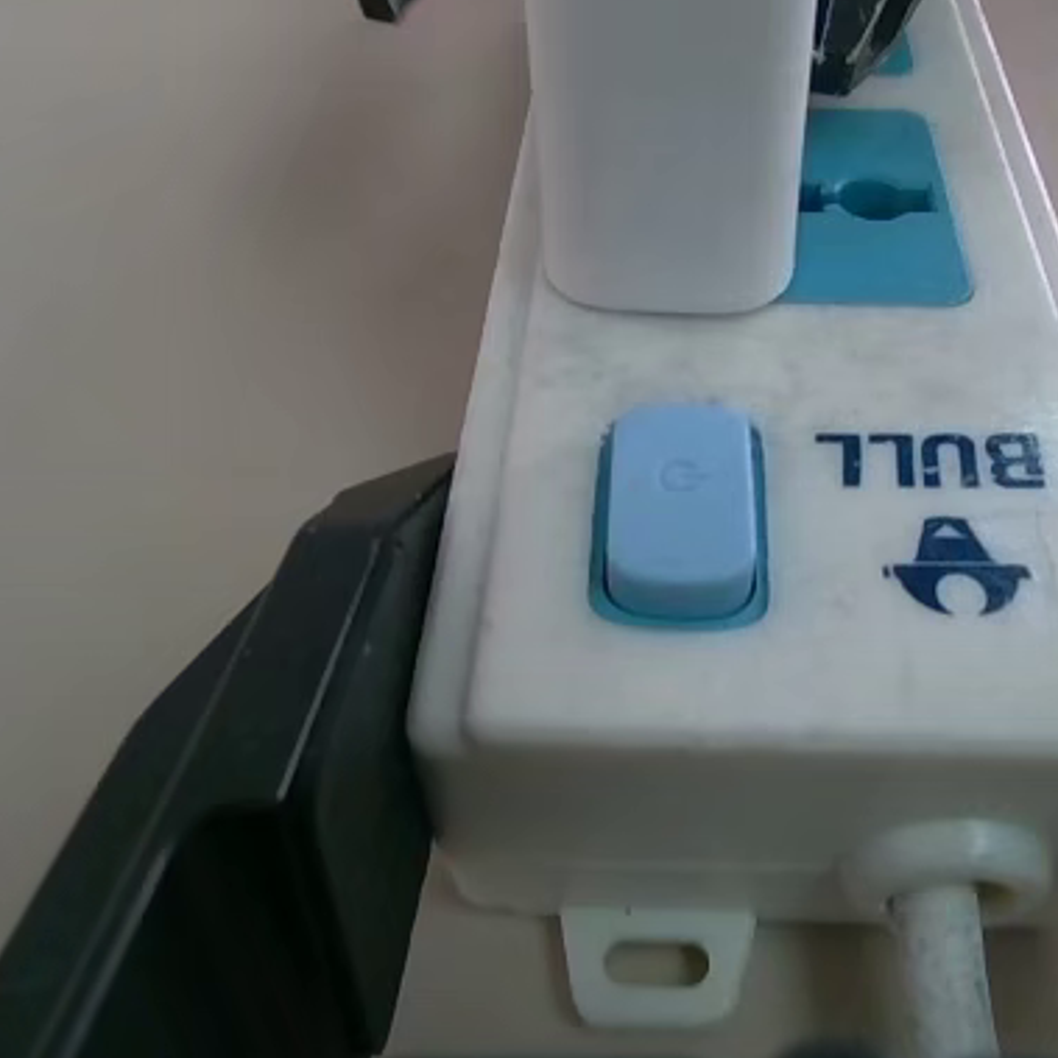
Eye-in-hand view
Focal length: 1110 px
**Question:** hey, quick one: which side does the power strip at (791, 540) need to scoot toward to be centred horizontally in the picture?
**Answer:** left

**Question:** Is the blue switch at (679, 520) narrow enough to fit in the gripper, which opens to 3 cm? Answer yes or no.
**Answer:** yes

